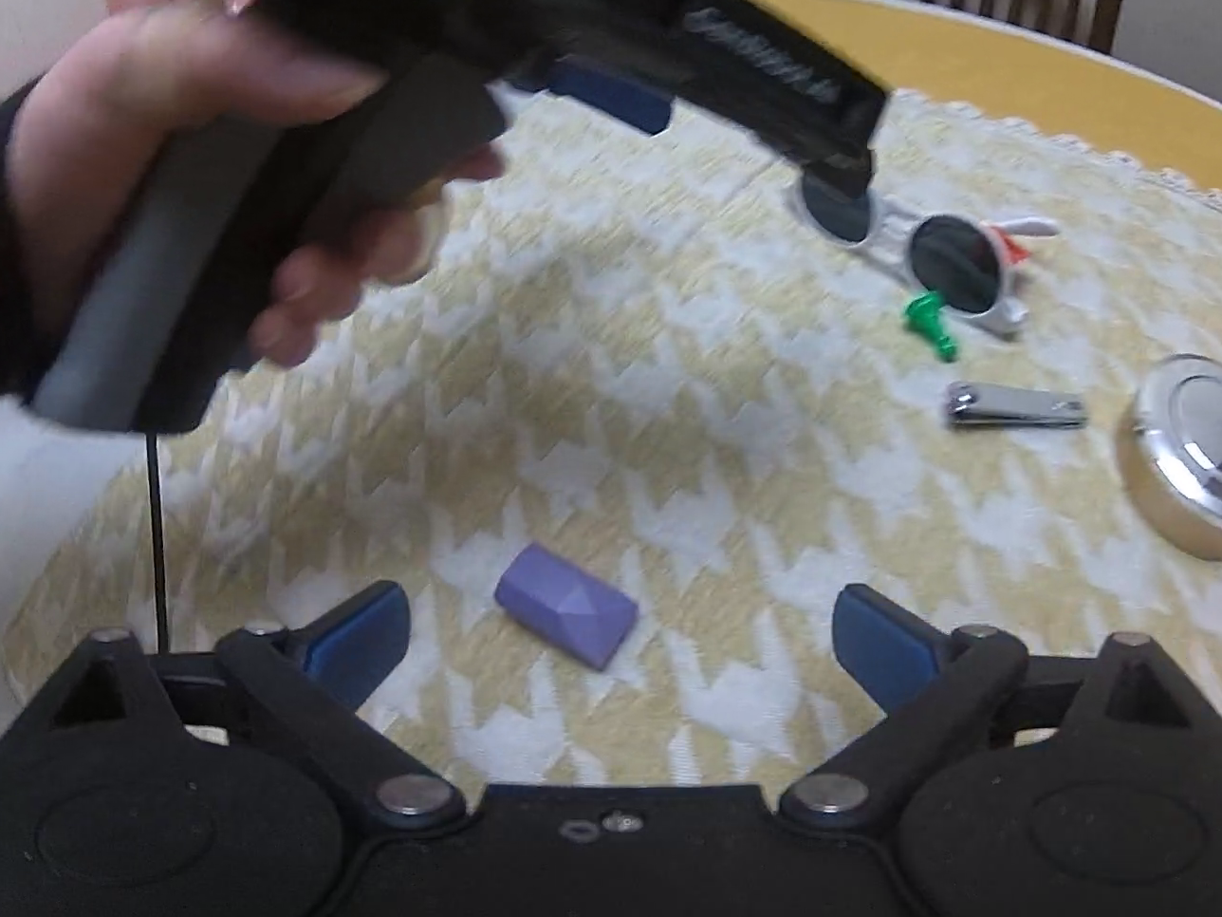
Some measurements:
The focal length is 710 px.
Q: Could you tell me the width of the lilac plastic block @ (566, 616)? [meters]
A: Around 0.023 meters across.
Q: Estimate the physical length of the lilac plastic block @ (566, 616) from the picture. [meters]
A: Estimated 0.039 meters.
